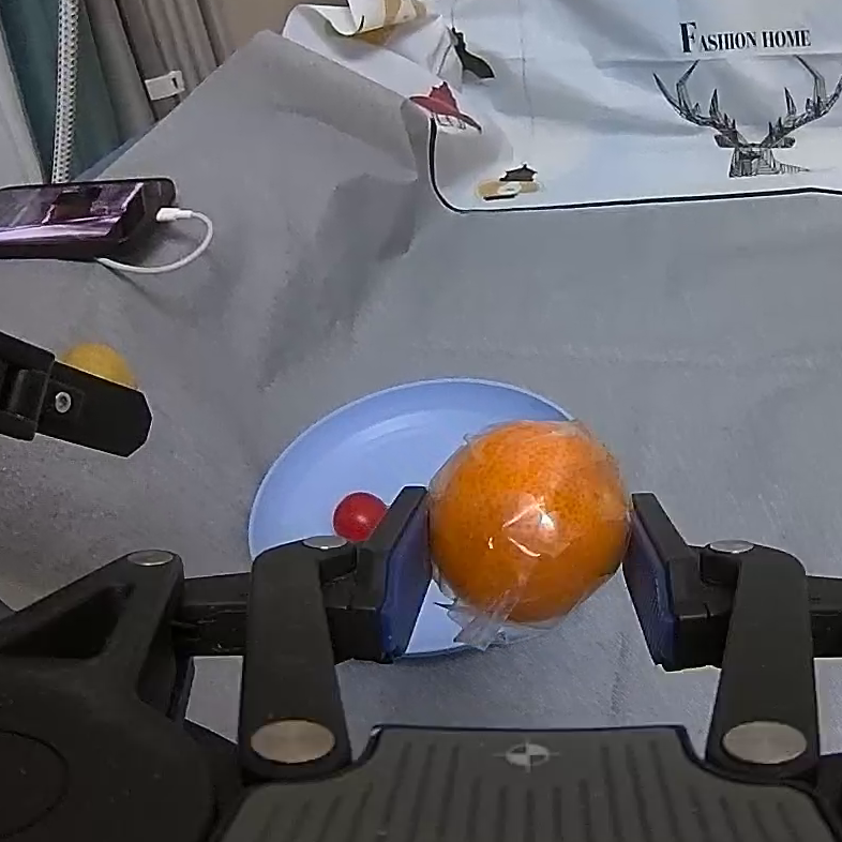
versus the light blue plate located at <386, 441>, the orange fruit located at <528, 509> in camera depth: closer
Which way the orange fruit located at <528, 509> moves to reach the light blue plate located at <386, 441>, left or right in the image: left.
